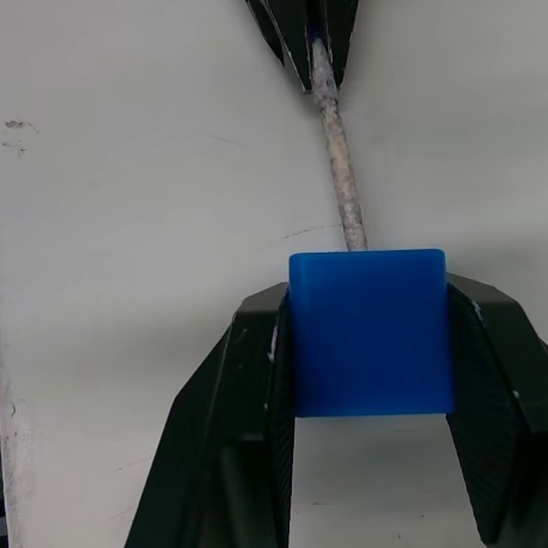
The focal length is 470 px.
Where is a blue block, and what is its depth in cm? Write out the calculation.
Position in the image: (370, 324)
Edge pixels: (366, 252), (374, 414)
Size in the image = sqrt((374 - 366)**2 + (414 - 252)**2) = 162 px
Physical size ~ 2.8 cm
Depth = focal length * physical size / size in the image = 470 * 2.8 / 162 = 8.1 cm
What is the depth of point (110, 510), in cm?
10.2
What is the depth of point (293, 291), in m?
0.08
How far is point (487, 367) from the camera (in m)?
0.07
